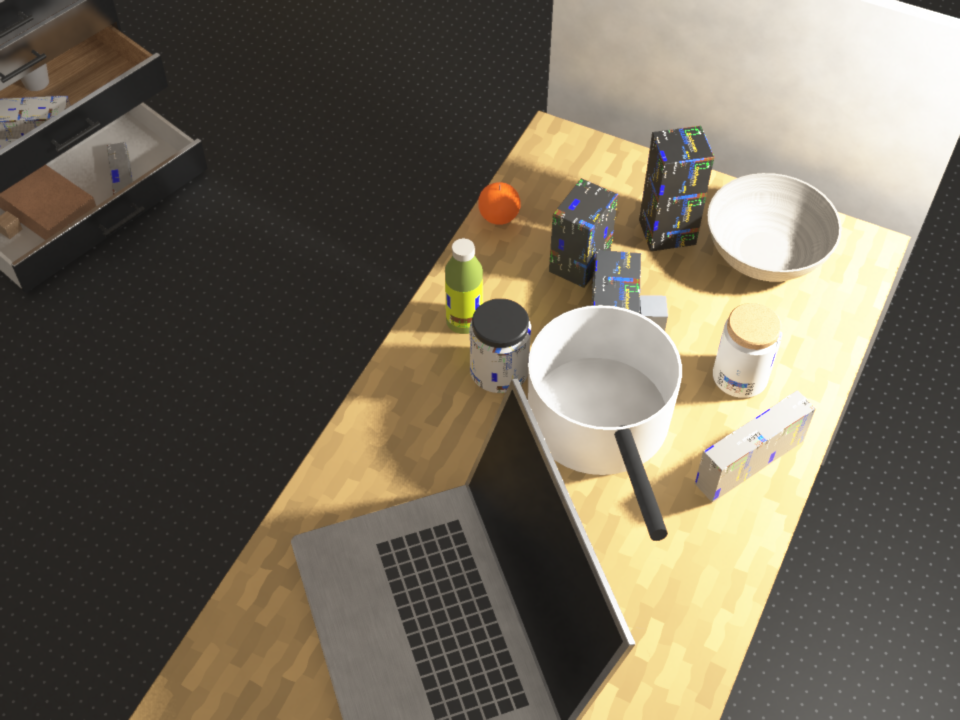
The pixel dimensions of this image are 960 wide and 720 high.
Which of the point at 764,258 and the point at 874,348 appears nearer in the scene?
the point at 764,258

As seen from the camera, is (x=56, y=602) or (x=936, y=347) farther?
(x=936, y=347)

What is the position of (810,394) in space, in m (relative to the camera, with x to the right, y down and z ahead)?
(0.461, 0.048, 1.814)

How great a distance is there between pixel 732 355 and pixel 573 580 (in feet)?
1.47

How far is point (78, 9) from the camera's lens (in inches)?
111.93

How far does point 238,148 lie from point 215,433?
2.697ft

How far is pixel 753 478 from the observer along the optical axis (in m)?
1.73

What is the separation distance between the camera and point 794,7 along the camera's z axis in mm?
1853

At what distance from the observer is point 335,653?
1573mm

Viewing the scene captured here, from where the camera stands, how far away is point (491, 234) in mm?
1988

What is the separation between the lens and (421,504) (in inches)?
66.73

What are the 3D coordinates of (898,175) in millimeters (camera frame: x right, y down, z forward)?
(641, -283, 1992)

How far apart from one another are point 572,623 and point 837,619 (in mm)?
1129

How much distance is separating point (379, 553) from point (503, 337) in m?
0.33

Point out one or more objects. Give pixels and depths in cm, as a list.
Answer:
- laptop (468,594): 161.8 cm
- bowl (773,226): 198.9 cm

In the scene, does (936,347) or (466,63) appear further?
(466,63)

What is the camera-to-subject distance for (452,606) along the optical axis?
1.61 m

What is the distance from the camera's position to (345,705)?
60.41 inches
